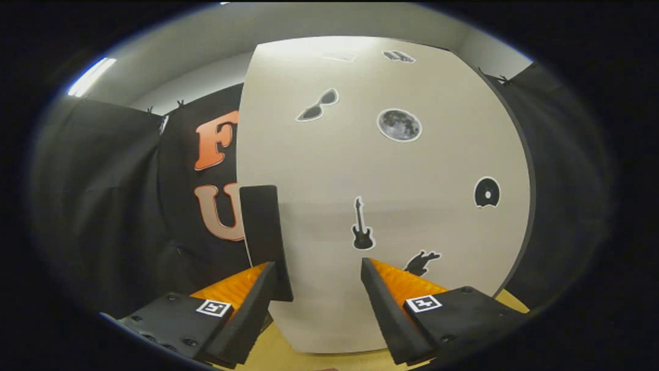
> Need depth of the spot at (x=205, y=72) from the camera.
160.3 centimeters
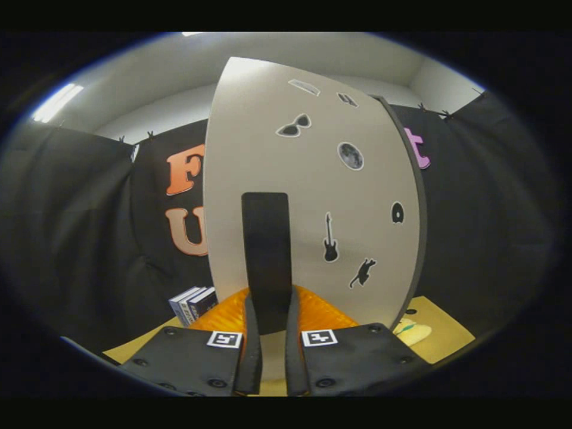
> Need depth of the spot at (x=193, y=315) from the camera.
45.8 centimeters
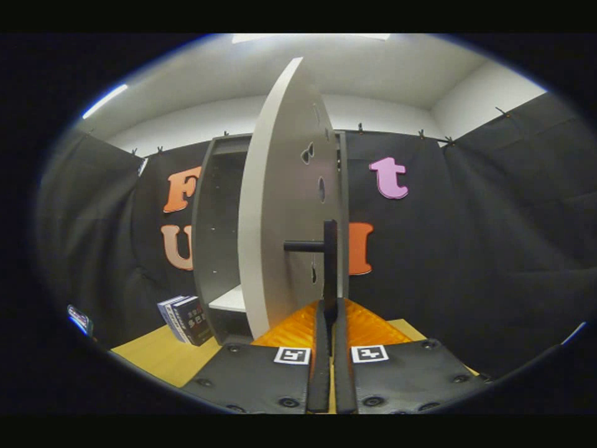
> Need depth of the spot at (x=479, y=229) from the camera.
65.7 centimeters
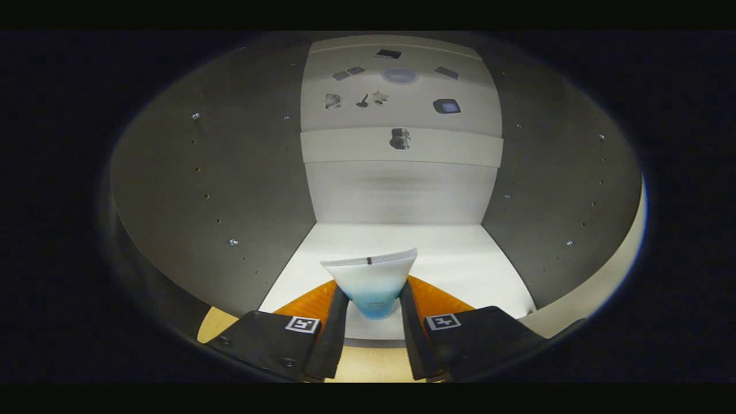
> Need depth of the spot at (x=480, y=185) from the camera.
30.9 centimeters
